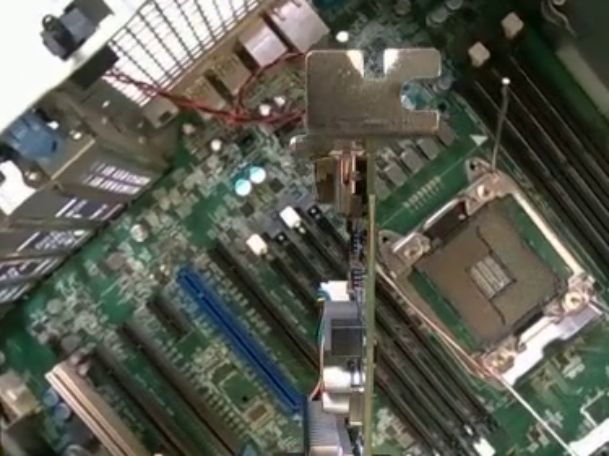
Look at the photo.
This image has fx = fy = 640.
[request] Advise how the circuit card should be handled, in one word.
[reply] Gently
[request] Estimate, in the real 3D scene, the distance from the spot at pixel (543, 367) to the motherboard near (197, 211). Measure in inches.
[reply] approximately 7.5 inches
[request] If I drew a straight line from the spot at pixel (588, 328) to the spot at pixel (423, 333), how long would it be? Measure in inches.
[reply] approximately 3.2 inches
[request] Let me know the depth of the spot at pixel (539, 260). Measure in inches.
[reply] approximately 12.5 inches
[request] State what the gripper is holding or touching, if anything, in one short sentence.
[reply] No gripper fingers are clearly visible, but an edge-on circuit card with a metal bracket is held up in front of the camera.
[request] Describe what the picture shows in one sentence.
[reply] A circuit card with a metal bracket is seen edge-on above a green computer motherboard with a CPU socket, dark slots and one blue slot.
